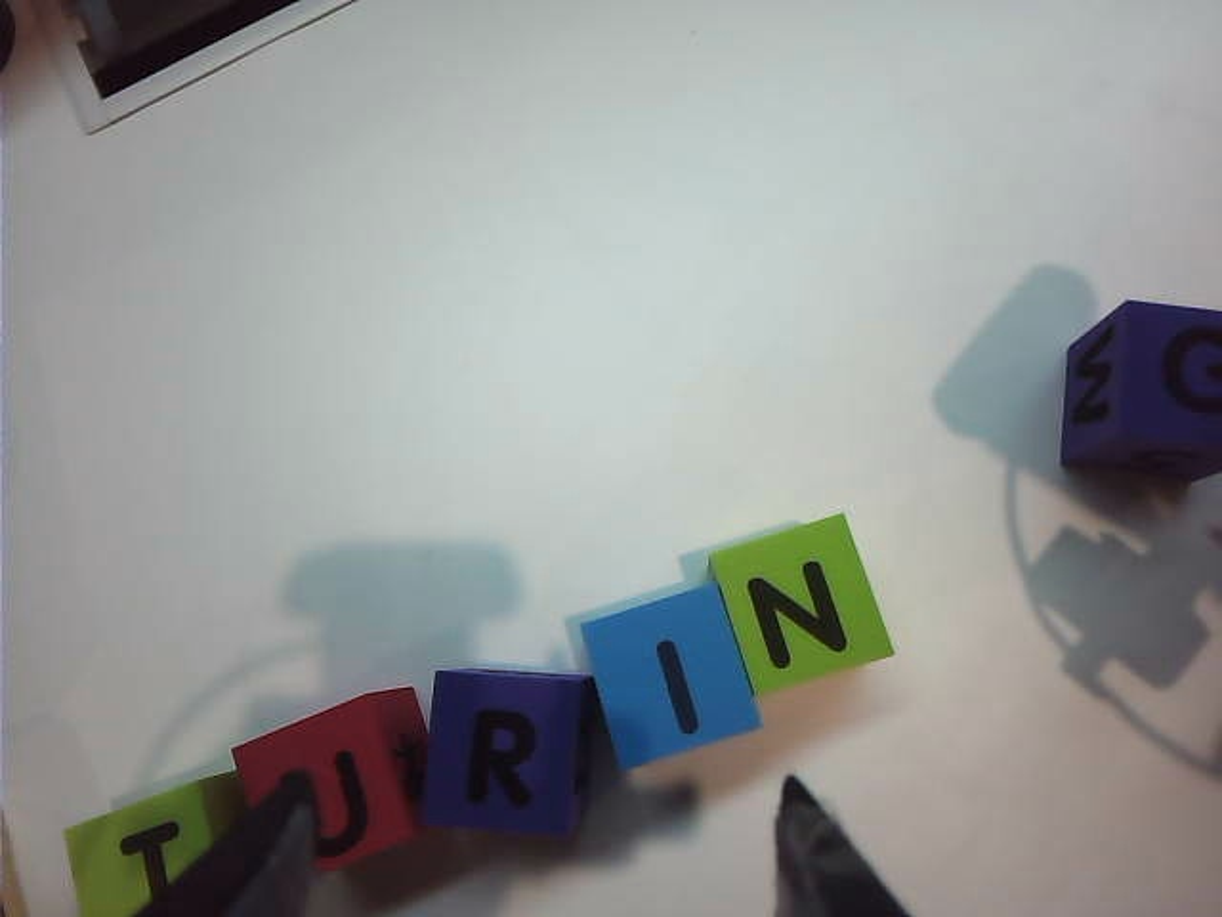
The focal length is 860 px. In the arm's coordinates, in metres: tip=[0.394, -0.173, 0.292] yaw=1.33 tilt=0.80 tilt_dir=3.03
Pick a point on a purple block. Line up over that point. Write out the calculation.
Purple block: pixel (510, 730)
Where the gripper would land: (674, 745)
Error right in the image: about -0.054 m
Error up in the image: about 0.003 m
Image right, in the arm's axes = (cos(yaw), sin(yaw)) = (cos(1.33), sin(1.33)) = (0.238, 0.971)
Image up, in the arm's axes = (-sin(yaw), cos(yaw)) = (-0.971, 0.238)
Move = error right * image right + error up * image up = -0.054 * (0.238, 0.971) + 0.003 * (-0.971, 0.238) = (-0.016, -0.052) m
New position = tip + move = (0.394, -0.173) + (-0.016, -0.052) = (0.378, -0.225) m
Length of the move = sqrt((-0.016)^2 + (-0.052)^2) = 0.054 m
Lined up already (within 0.02 m)? 0.054 >= 0.02, so no
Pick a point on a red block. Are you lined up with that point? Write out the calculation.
Red block: pixel (358, 749)
Where the gripper would land: (674, 745)
Error right in the image: about -0.098 m
Error up in the image: about -0.003 m
Image right, in the arm's axes = (cos(yaw), sin(yaw)) = (cos(1.33), sin(1.33)) = (0.238, 0.971)
Image up, in the arm's axes = (-sin(yaw), cos(yaw)) = (-0.971, 0.238)
Move = error right * image right + error up * image up = -0.098 * (0.238, 0.971) + (-0.003) * (-0.971, 0.238) = (-0.020, -0.096) m
New position = tip + move = (0.394, -0.173) + (-0.020, -0.096) = (0.374, -0.269) m
Length of the move = sqrt((-0.020)^2 + (-0.096)^2) = 0.098 m
Lined up (within 0.02 m)? 0.098 >= 0.02, so no
